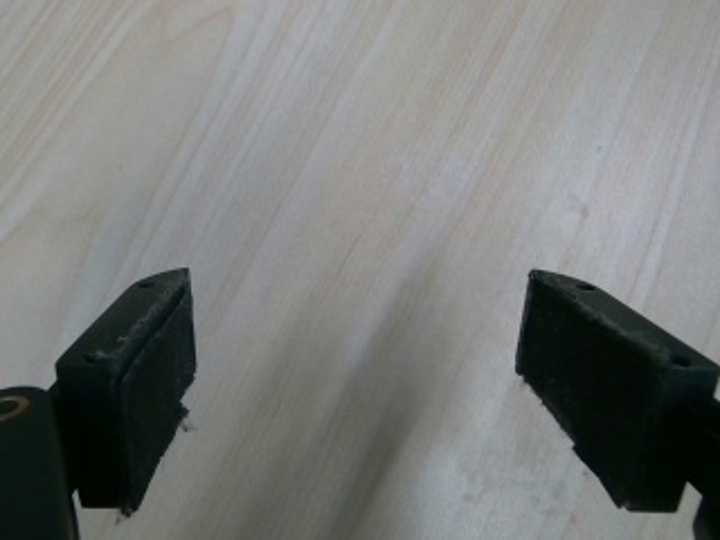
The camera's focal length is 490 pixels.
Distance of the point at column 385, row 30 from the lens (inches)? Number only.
6.4
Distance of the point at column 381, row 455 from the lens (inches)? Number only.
5.4
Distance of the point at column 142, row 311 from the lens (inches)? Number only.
3.0
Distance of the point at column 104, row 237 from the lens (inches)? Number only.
5.6
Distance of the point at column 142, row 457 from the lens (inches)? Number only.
2.8
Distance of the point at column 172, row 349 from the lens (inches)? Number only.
3.3
